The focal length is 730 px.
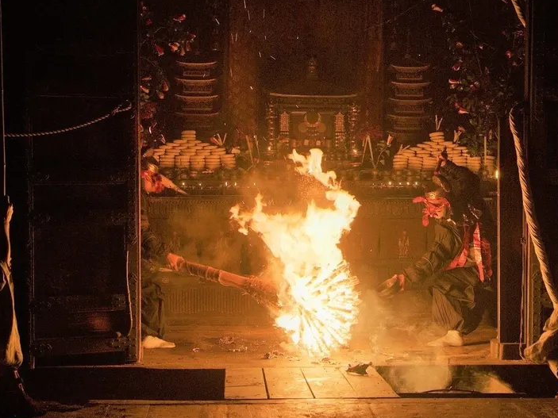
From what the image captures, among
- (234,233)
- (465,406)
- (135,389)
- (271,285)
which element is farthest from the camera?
(234,233)

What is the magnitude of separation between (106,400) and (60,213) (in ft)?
6.49

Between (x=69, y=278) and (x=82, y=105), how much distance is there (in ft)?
5.77

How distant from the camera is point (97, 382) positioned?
736 centimetres

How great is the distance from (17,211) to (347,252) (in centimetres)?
614

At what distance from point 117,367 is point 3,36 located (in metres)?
3.46

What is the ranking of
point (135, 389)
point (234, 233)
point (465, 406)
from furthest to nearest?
point (234, 233), point (135, 389), point (465, 406)

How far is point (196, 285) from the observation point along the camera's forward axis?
11.5 m

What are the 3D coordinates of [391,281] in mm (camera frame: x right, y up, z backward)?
(1559, -1000, -9971)

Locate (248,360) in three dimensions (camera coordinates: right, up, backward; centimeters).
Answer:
(-37, -180, -859)

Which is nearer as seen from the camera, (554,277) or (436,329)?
(554,277)

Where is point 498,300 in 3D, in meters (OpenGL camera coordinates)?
(2.45, -1.02, -7.99)

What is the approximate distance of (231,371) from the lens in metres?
7.49

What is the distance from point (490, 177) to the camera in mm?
11968

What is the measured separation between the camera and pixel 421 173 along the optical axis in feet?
40.2

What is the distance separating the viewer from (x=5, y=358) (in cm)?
563

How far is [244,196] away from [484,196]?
13.0 feet

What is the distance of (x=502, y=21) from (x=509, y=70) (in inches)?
178

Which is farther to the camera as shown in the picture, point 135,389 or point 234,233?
point 234,233

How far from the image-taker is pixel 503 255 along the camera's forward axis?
7.97 m

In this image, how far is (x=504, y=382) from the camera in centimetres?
763

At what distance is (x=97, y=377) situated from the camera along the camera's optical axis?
290 inches

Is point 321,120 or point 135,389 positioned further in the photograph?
point 321,120
